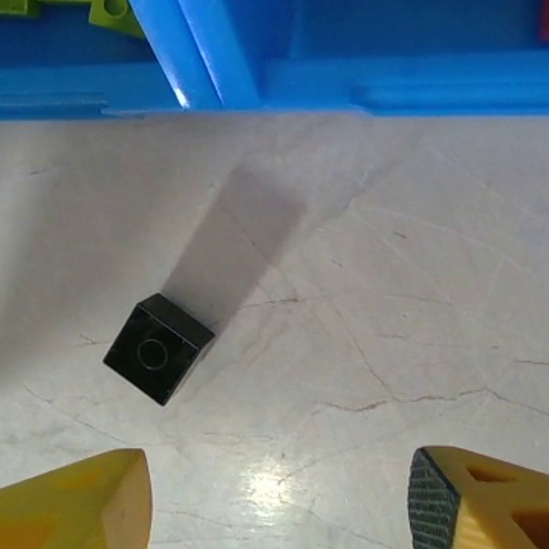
- How should I move, left or right, to get my gripper in line with the single black lego at (158,350)?
- Left.
- Which way should I jog the tool to line it up with the blue containers at (187,23), left or right?
- Left.
- What's the tool-frame vertical offset between the gripper's line and the blue containers at (187,23)?
- Up by 5.8 centimetres.
- What advance is still needed to bring the fingertips level with the single black lego at (158,350)?
- 13.1 centimetres.
